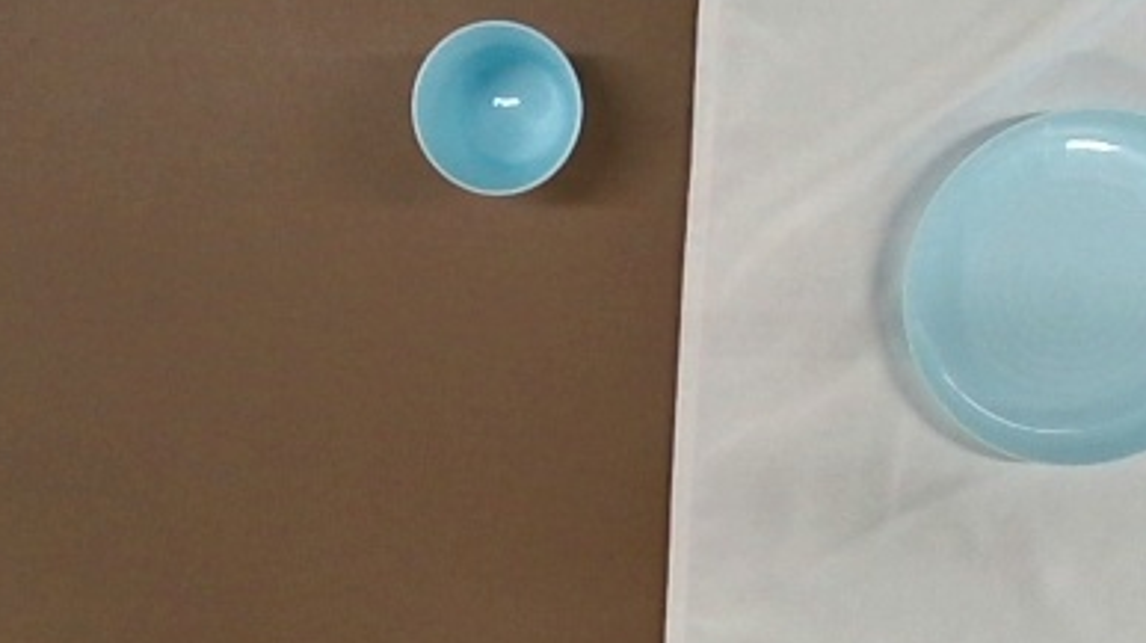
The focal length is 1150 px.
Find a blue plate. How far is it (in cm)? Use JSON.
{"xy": [1082, 285], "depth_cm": 59.4}
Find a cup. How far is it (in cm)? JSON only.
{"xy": [496, 108], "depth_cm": 58.9}
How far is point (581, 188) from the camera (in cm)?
60.0
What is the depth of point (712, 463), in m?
0.624
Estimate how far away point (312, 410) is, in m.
0.625
